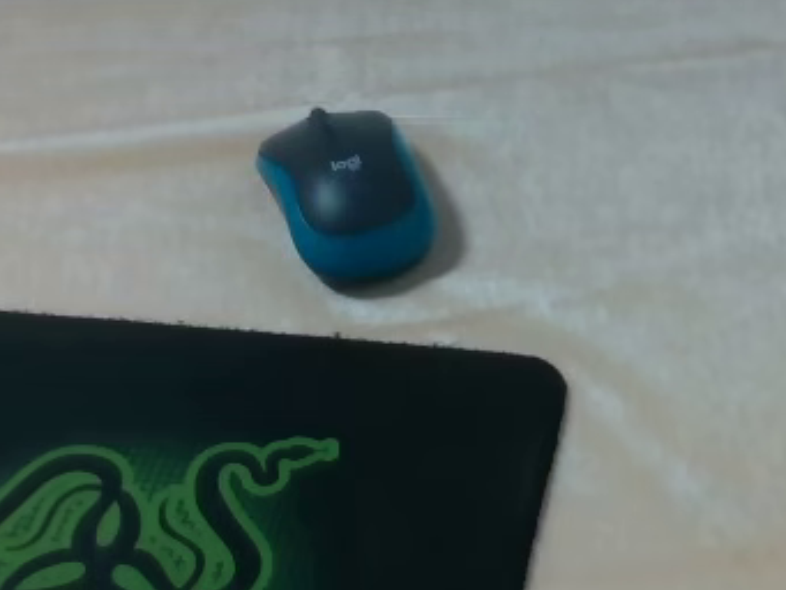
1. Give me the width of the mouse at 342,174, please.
5.4 cm.
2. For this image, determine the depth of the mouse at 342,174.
51.1 cm.
